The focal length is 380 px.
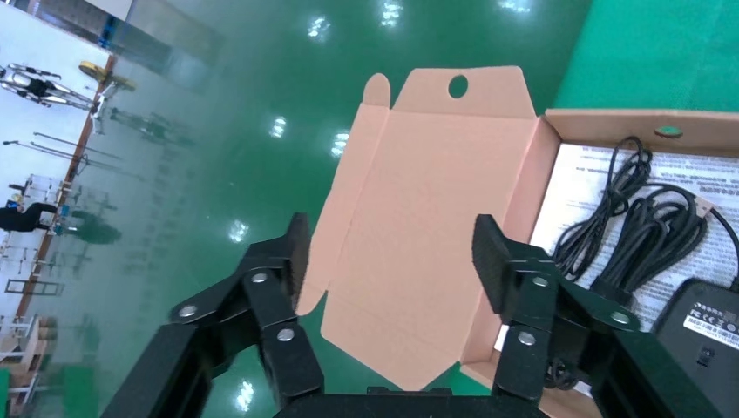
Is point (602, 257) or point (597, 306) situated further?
point (602, 257)

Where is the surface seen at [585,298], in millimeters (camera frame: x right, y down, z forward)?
(62, 24, 108)

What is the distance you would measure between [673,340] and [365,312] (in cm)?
25.6

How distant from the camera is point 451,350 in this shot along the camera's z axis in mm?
327

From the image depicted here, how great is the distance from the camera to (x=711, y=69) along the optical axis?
11.27 inches

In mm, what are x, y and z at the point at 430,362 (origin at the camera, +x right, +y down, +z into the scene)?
(54, 133, 338)

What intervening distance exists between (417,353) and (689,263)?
0.219 m

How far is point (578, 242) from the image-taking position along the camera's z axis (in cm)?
29.7

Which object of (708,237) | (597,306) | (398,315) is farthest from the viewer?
(398,315)

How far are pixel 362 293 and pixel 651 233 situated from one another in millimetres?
261

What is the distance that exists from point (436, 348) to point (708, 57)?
31.8 centimetres

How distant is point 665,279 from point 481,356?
0.487 feet

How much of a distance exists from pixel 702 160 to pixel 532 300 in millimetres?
261

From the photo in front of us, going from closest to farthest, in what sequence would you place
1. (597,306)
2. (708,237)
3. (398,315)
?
(597,306) < (708,237) < (398,315)

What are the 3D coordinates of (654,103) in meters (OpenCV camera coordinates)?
(0.231, -0.090, 0.305)

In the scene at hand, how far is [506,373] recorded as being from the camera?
82mm

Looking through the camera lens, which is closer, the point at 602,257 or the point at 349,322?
the point at 602,257

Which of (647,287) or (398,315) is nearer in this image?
(647,287)

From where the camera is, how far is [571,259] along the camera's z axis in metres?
0.296

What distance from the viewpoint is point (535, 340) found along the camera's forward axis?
0.297 feet

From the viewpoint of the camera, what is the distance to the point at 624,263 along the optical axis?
270 mm

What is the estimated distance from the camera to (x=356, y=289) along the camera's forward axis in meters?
0.415

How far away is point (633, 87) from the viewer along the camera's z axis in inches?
12.58
